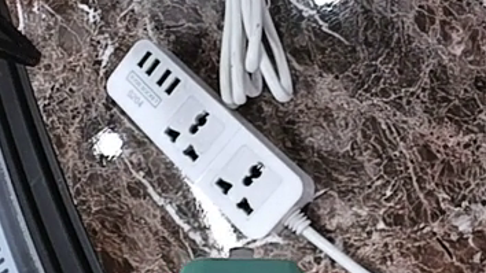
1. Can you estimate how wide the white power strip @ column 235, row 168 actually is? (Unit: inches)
2.0 inches.
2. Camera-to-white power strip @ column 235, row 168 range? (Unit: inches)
11.3 inches.
